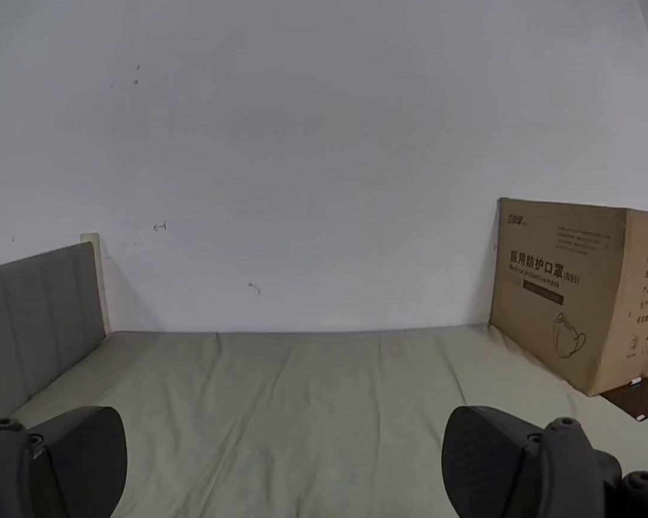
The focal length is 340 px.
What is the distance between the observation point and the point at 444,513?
1.373 ft

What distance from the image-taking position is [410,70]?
107.1 centimetres

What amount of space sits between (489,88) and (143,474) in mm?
1542

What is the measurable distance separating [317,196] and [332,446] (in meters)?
0.783

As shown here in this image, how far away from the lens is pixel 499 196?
1188 mm

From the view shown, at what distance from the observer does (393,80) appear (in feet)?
3.526

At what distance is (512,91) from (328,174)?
0.822m

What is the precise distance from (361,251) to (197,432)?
0.787 meters

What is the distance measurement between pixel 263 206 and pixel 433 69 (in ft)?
2.612

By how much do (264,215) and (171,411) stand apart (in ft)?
2.252

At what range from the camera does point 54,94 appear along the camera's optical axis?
938 millimetres

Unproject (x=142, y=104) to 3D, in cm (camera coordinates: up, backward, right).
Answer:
(55.4, -100.0, -62.9)

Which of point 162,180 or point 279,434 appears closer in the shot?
point 279,434

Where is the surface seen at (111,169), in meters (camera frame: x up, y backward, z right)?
(0.328, -1.028, -0.756)

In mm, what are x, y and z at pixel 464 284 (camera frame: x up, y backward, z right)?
(-98, -1237, 540)

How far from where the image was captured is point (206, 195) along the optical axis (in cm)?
108.6

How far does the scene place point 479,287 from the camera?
124.7cm

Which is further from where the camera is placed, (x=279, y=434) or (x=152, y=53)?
(x=152, y=53)

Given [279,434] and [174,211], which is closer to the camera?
[279,434]

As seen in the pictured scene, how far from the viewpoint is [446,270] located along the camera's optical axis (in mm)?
1219

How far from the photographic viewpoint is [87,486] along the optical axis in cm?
5.7
